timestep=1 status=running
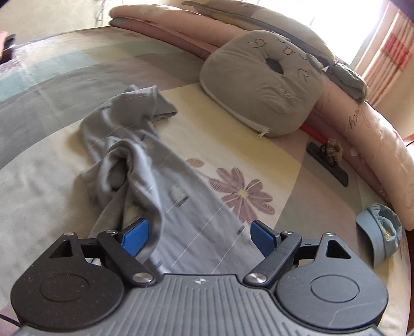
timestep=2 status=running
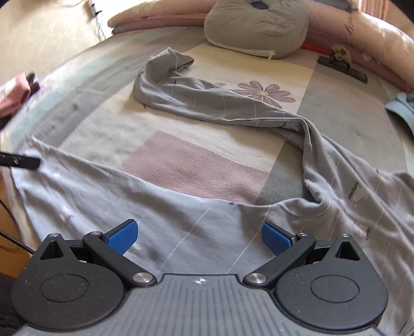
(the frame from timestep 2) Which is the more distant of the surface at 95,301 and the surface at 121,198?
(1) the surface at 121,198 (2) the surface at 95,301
(1)
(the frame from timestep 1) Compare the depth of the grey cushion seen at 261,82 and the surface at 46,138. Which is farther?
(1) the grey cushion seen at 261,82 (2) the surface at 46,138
(1)
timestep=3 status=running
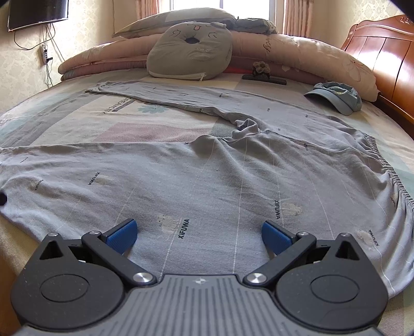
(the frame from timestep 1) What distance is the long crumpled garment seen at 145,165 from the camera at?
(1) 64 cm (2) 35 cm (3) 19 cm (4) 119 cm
(3)
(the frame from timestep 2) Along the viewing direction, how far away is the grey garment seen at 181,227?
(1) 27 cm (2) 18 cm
(2)
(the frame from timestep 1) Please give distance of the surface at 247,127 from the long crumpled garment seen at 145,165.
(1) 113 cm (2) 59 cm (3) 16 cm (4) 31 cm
(4)
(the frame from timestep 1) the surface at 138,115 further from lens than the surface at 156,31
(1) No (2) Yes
(1)
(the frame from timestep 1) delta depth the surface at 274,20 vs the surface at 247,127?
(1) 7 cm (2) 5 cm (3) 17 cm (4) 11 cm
(1)
